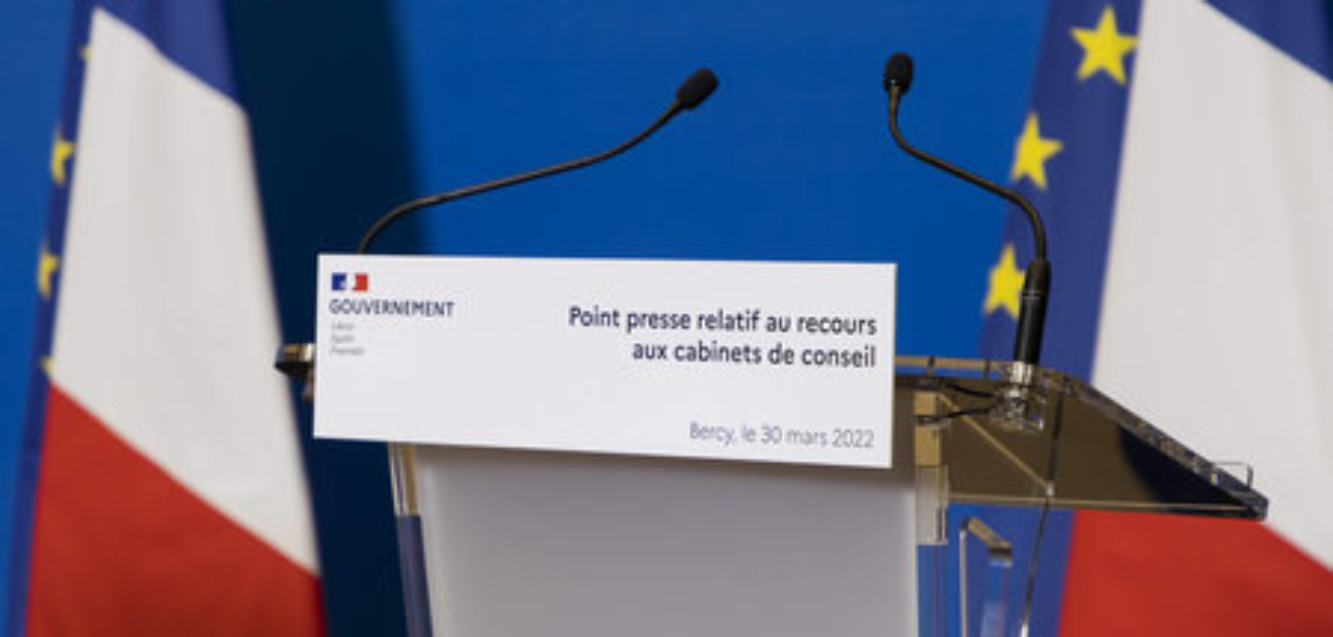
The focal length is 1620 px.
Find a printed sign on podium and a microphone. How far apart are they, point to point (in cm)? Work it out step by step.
Printed sign on podium: pixel (611, 357), depth: about 120.4 cm
Microphone: pixel (682, 102), depth: about 156.3 cm
Gap in the image plane: about 24.4 cm
Depth gap = 156.3 - 120.4 = 35.9 cm
Distance = sqrt(gap in the image plane^2 + depth gap^2) = sqrt(24.4^2 + 35.9^2) = 43.4 cm
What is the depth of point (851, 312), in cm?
116.0
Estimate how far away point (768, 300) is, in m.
1.17
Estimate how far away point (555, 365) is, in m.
1.22
